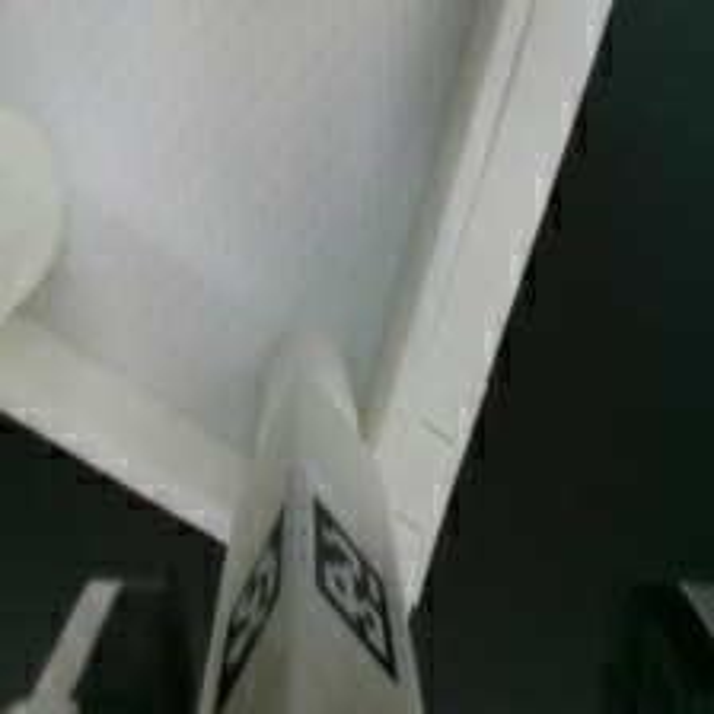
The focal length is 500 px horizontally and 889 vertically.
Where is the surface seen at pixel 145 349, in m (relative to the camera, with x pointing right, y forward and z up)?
(-0.074, 0.173, 0.000)

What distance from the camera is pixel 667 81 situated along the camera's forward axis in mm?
182

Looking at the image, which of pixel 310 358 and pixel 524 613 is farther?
pixel 524 613

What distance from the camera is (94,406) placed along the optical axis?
6.15 inches

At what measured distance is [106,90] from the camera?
0.16 metres

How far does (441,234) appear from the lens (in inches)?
5.98

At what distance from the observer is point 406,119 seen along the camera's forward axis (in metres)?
0.17

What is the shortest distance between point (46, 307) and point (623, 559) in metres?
0.23

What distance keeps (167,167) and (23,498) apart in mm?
87

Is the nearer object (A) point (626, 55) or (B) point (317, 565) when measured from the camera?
(B) point (317, 565)

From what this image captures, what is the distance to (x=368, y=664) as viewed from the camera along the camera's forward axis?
0.293 feet

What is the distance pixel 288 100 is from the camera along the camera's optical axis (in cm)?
16.4

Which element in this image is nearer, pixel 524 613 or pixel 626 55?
pixel 626 55

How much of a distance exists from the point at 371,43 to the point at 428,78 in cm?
2.0

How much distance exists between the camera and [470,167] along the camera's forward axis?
0.489 feet

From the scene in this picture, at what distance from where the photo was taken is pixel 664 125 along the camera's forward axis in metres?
0.18

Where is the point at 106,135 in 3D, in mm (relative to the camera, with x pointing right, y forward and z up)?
(-80, 159, 38)

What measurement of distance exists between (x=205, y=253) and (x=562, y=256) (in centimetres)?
12.9

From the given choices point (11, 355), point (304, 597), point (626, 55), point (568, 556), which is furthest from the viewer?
point (568, 556)

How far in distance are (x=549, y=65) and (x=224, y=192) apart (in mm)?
103

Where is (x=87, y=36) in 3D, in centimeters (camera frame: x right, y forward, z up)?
(-8.3, 15.3, 5.4)

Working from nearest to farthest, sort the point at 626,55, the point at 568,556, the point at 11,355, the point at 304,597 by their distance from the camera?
the point at 304,597
the point at 11,355
the point at 626,55
the point at 568,556

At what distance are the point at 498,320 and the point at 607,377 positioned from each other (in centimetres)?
6.9
